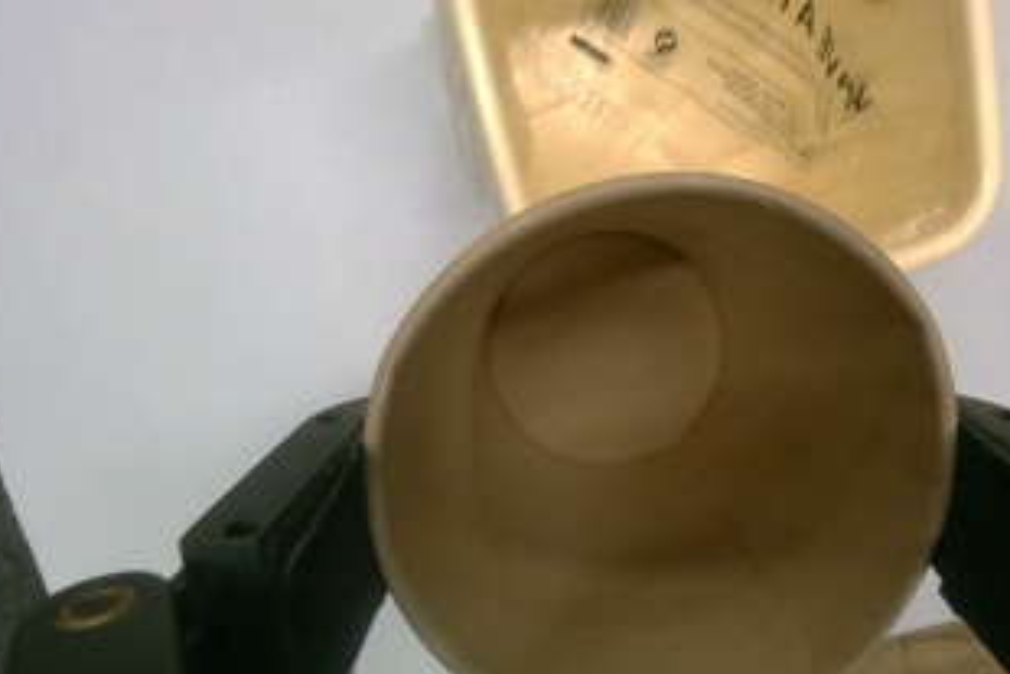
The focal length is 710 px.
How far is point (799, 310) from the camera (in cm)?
10.7
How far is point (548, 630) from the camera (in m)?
0.099
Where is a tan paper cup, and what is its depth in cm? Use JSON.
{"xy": [656, 454], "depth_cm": 16.7}
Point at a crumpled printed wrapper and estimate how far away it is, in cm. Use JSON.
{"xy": [747, 83], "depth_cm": 32.6}
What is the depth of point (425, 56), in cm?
32.5
